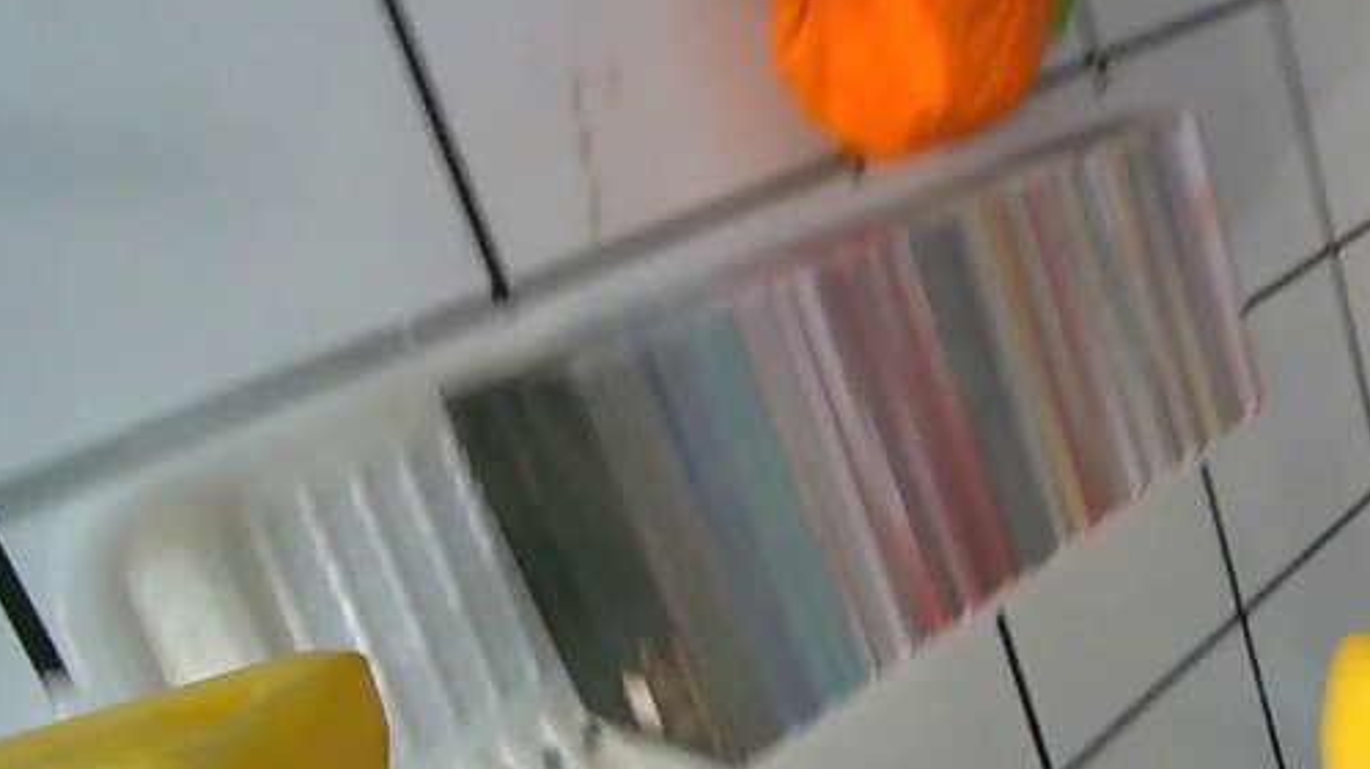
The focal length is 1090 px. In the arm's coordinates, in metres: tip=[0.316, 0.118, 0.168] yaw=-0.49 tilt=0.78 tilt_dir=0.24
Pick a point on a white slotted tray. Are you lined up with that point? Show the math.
White slotted tray: pixel (303, 547)
Spot straight below the gripper: (383, 487)
Error right in the image ≈ -0.015 m
Error up in the image ≈ -0.010 m
Image right, in the arm's axes = (cos(yaw), sin(yaw)) = (cos(-0.49), sin(-0.49)) = (0.882, -0.471)
Image up, in the arm's axes = (-sin(yaw), cos(yaw)) = (0.471, 0.882)
Move = error right · image right + error up · image up = -0.015 · (0.882, -0.471) + (-0.010) · (0.471, 0.882) = (-0.018, -0.002) m
Target = tip + move = (0.316, 0.118) + (-0.018, -0.002) = (0.298, 0.116) m
Distance to move = √((-0.018)² + (-0.002)²) = 0.018 m
Lined up (within 0.02 m)? 0.018 < 0.02, so yes
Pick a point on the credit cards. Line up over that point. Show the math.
Credit cards: pixel (877, 399)
Spot straight below the gripper: (383, 487)
Error right in the image ≈ 0.081 m
Error up in the image ≈ 0.017 m
Image right, in the arm's axes = (cos(yaw), sin(yaw)) = (cos(-0.49), sin(-0.49)) = (0.882, -0.471)
Image up, in the arm's axes = (-sin(yaw), cos(yaw)) = (0.471, 0.882)
Move = error right · image right + error up · image up = 0.081 · (0.882, -0.471) + 0.017 · (0.471, 0.882) = (0.079, -0.023) m
Target = tip + move = (0.316, 0.118) + (0.079, -0.023) = (0.395, 0.095) m
Distance to move = √(0.079² + (-0.023)²) = 0.082 m
Lined up already (within 0.02 m)? 0.082 ≥ 0.02, so no
